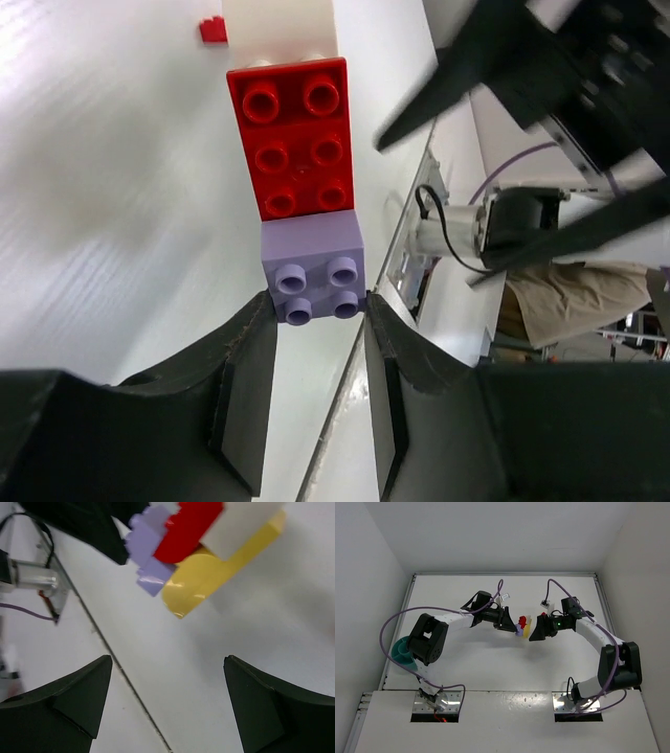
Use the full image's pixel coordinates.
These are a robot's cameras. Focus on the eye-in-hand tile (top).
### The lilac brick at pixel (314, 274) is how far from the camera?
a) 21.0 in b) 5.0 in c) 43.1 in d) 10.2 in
b) 5.0 in

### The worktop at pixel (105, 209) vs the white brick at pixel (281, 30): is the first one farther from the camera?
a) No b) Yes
b) Yes

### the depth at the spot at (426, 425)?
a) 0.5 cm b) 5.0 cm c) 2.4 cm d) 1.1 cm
b) 5.0 cm

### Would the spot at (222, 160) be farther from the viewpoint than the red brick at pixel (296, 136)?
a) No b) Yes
b) Yes

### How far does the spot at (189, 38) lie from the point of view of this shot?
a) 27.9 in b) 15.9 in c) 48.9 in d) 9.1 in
d) 9.1 in

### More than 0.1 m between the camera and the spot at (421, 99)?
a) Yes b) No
a) Yes

